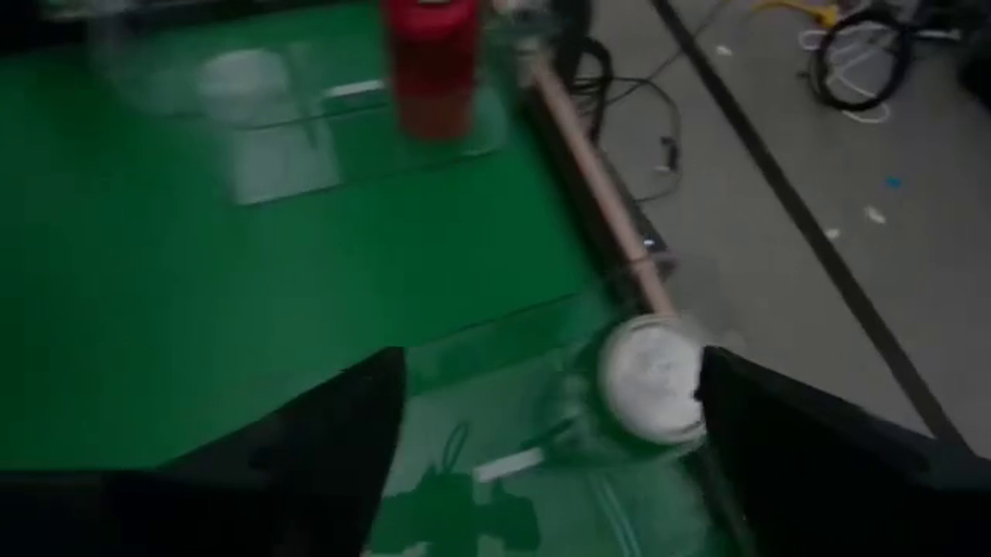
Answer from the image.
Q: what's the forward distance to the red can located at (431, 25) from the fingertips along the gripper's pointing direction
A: About 22.7 centimeters.
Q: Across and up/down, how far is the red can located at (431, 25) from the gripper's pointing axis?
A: In the gripper frame, pointing the fingers straight at the red can located at (431, 25) calls for a shift of 5.1 centimeters to the left and 9.3 centimeters up.
